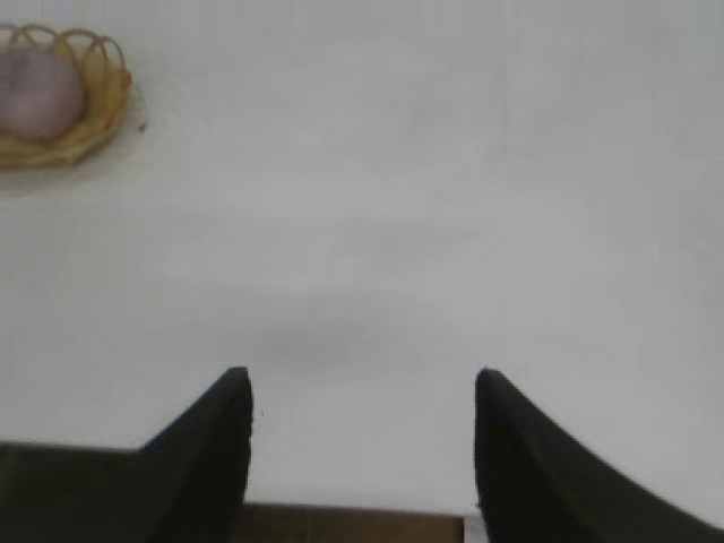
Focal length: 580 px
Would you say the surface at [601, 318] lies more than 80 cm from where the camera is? Nope
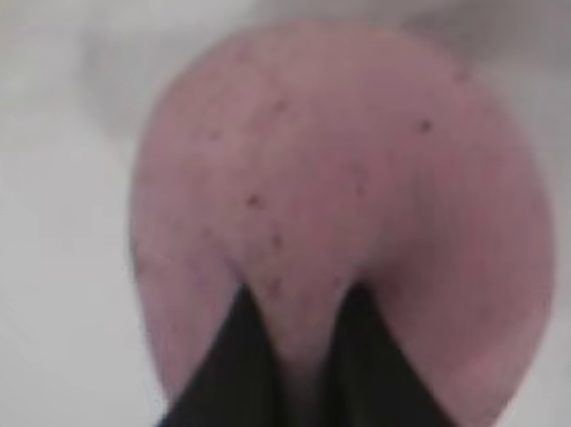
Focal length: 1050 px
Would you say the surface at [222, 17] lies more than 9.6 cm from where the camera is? Yep
